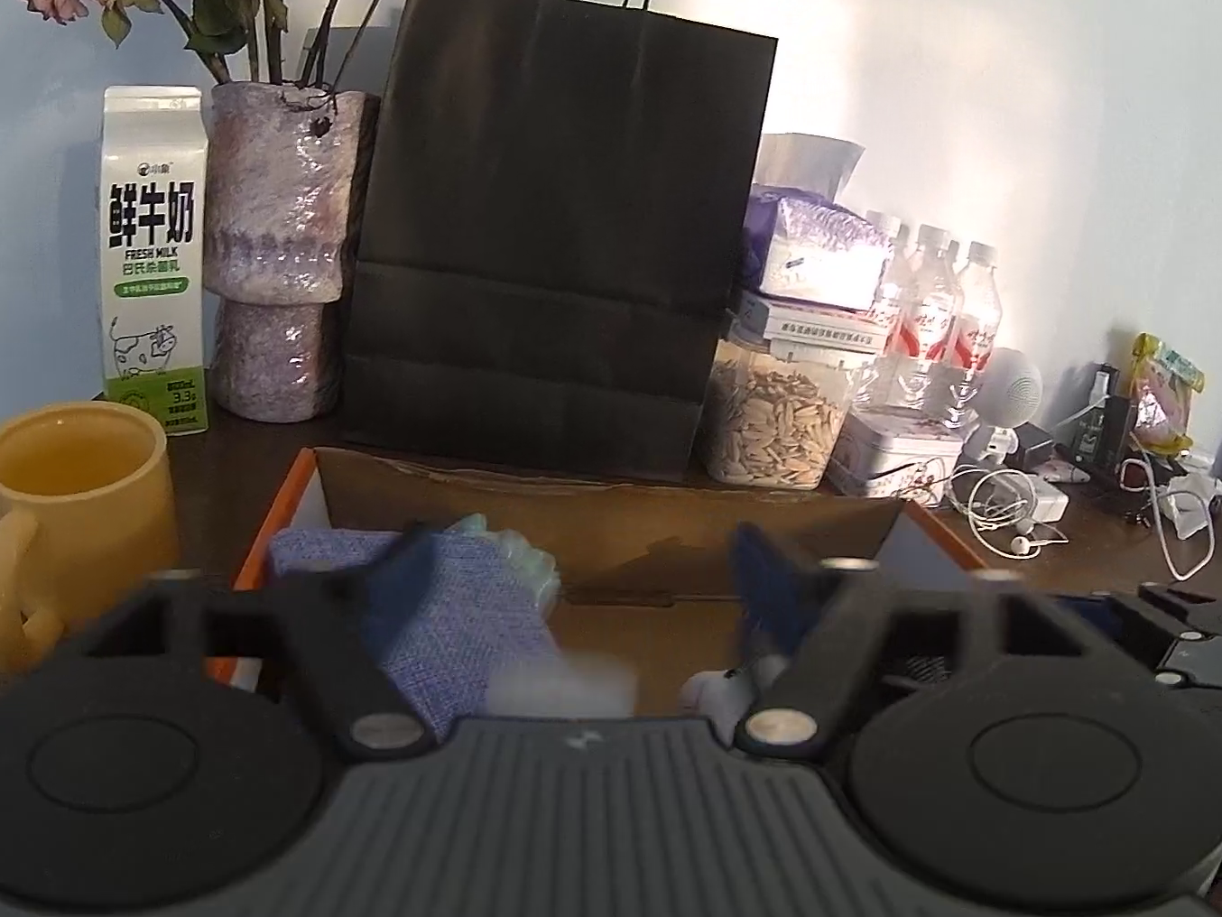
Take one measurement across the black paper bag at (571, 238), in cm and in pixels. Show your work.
True span ≈ 25.7 cm
Endpoints: (365, 202), (737, 268)
Span in pixels = √((737 − 365)² + (268 − 202)²) = 378 px
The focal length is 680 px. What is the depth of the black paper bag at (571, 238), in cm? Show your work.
Distance = focal length × true span ÷ span in pixels = 680 × 25.7 ÷ 378 = 46.2 cm
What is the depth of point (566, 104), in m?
0.42
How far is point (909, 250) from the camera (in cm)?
58.2
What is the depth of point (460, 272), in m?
0.45
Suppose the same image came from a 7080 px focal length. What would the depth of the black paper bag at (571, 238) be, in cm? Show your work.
Distance = focal length × true span ÷ span in pixels = 7080 × 25.7 ÷ 378 = 481.4 cm
